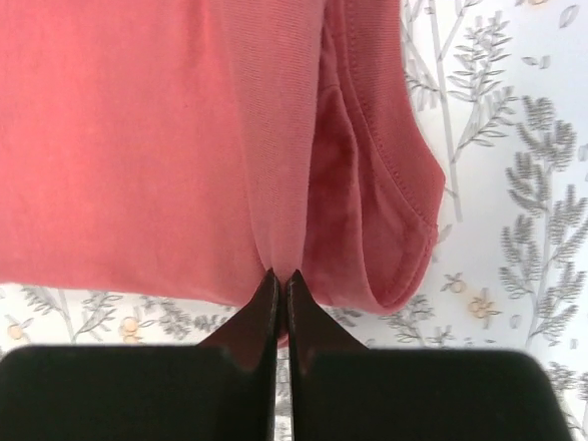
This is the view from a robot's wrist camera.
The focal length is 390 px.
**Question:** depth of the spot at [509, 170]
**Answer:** I'd estimate 6.6in.

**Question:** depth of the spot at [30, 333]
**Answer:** I'd estimate 8.9in.

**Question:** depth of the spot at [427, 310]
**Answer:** I'd estimate 7.3in.

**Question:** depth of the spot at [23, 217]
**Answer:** I'd estimate 7.2in.

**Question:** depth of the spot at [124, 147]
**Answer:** I'd estimate 6.8in.

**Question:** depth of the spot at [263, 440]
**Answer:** I'd estimate 2.5in.

